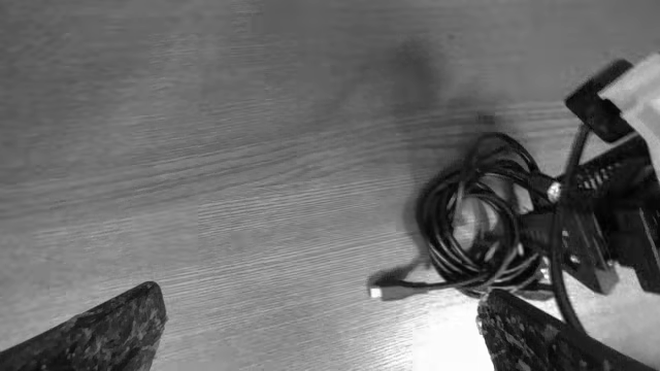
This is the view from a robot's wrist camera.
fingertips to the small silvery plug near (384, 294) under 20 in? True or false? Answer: True
